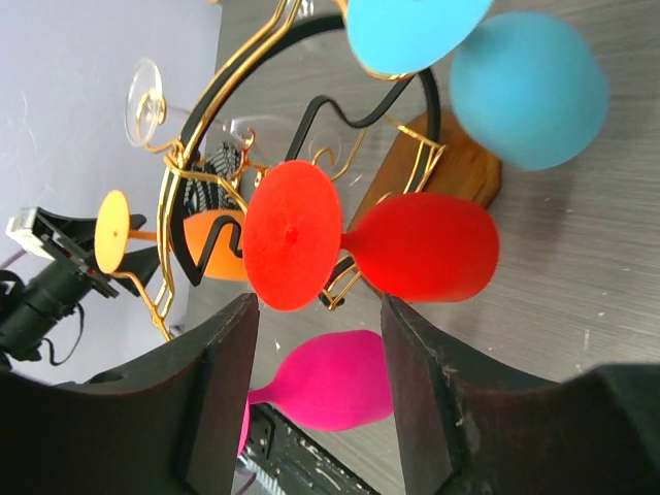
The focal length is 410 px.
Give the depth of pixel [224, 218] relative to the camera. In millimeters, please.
It's about 306 mm away.
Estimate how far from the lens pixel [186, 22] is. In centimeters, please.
Pixel [186, 22] sits about 80.1 cm away.
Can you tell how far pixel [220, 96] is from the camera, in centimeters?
Around 24.0 cm.
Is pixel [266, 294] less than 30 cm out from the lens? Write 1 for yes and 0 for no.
1
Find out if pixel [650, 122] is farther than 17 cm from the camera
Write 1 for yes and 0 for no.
1
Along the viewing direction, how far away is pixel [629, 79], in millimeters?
Its depth is about 322 mm.
